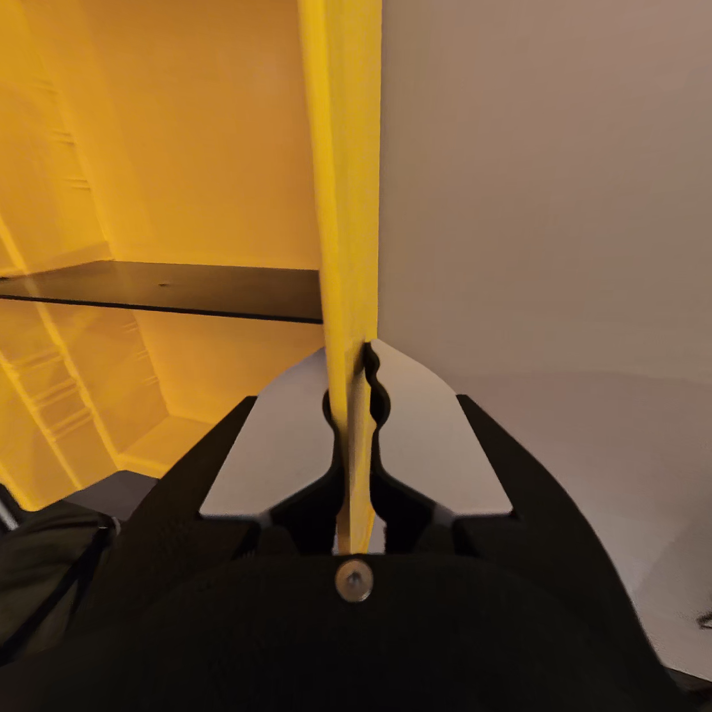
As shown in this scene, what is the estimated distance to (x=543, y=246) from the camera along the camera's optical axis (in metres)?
0.14

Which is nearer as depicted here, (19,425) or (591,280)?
(591,280)

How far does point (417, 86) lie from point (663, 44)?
8.4 cm

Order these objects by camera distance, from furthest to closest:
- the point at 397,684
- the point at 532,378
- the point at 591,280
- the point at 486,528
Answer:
the point at 532,378, the point at 591,280, the point at 486,528, the point at 397,684

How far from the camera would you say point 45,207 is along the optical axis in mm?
174

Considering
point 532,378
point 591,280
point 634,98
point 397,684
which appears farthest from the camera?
point 532,378

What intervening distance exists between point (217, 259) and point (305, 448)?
0.490 ft

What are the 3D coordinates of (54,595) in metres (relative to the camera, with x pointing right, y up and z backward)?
(-0.375, -0.299, -0.390)

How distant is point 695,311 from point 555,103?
108mm

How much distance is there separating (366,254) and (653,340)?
0.465 feet

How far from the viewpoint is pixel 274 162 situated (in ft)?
0.51

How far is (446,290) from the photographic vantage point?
165 mm

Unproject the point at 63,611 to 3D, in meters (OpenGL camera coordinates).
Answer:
(-0.357, -0.313, -0.383)

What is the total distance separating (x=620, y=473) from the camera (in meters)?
0.18

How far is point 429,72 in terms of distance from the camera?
0.13m

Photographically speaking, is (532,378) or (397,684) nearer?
(397,684)

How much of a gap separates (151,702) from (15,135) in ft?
0.80

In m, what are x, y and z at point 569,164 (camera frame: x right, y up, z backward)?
(0.088, 0.079, -0.129)

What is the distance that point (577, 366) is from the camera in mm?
162

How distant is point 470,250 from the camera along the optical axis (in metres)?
0.15

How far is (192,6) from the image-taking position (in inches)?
5.44

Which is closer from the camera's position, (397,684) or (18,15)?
(397,684)

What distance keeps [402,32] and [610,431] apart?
21.3 cm
